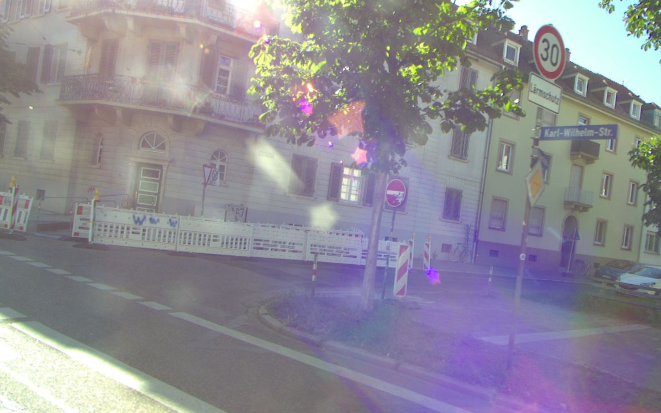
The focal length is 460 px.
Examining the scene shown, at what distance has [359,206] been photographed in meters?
21.8

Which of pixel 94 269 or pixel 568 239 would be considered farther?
pixel 568 239

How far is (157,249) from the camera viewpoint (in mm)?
13382

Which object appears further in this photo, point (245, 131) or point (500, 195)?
point (500, 195)

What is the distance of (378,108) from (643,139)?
656 cm

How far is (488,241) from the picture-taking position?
26105 millimetres

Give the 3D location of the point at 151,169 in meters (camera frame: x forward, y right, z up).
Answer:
(18.98, -7.00, 1.40)

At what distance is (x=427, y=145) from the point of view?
6.87 metres

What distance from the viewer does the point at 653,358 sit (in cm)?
690

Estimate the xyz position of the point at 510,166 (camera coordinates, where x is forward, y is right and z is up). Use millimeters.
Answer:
(26846, 10886, 2330)

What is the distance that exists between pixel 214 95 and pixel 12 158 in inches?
459

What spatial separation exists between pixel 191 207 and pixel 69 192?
5.64 meters

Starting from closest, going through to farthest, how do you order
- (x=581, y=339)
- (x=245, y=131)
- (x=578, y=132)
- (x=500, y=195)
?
(x=578, y=132) < (x=581, y=339) < (x=245, y=131) < (x=500, y=195)

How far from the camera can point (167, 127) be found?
18.7 metres

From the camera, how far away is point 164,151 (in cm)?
2156

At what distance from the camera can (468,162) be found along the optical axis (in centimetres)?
2510

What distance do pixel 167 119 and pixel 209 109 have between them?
159 cm

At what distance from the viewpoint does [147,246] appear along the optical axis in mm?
13323

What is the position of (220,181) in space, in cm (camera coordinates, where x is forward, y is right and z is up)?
(1683, -388, 83)

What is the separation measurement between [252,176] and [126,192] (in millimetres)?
4764

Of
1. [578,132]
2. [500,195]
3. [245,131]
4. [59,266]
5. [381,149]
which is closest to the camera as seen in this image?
[578,132]

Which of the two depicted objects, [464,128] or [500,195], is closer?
[464,128]

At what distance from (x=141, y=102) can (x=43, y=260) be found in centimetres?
1072
